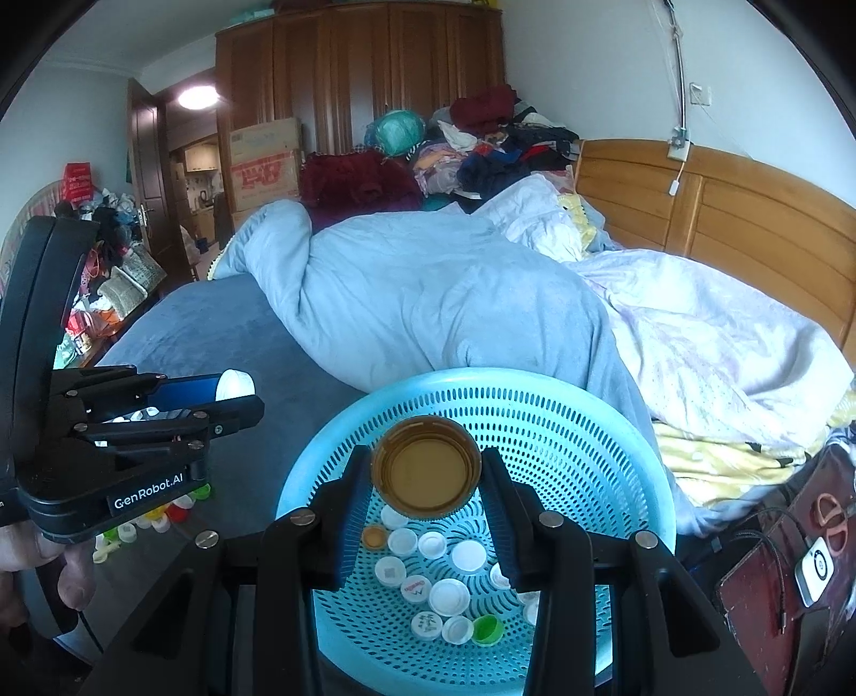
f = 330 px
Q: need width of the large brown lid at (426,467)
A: 3.8 cm
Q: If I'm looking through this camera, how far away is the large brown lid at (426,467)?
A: 11.1 cm
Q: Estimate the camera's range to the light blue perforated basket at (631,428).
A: 28.9 cm
